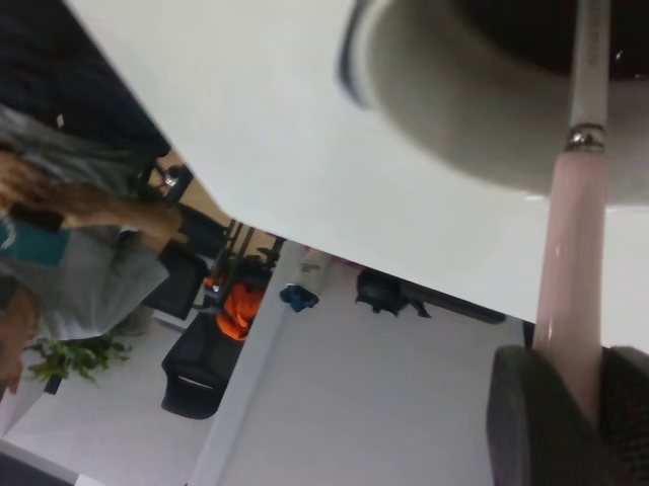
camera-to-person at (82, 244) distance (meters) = 1.4
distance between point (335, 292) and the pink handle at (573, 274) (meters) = 1.4
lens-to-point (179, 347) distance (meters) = 3.4
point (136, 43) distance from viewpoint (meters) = 0.4
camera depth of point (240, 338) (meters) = 3.3
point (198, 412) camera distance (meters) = 3.5
